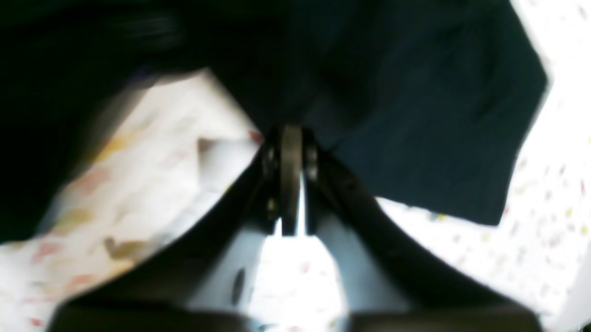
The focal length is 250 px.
Prompt: The point at 566,12 and the point at 135,212: distance (cm)? A rough figure will do. Write numbers in words.
Response: thirty-four centimetres

Prompt: Where along the depth axis is the point at 135,212, counting from the camera (cm)? A rough figure will do. Write numbers in words.
Response: sixteen centimetres

Prompt: Could you tell me how far apart the point at 147,207 and the point at 50,176 really are (cm)? A rough figure will do. Write numbers in words.
Response: five centimetres

Prompt: Give me the depth of the point at 512,148. (in cm) A rough figure will do. Write numbers in words.
Response: twenty-one centimetres

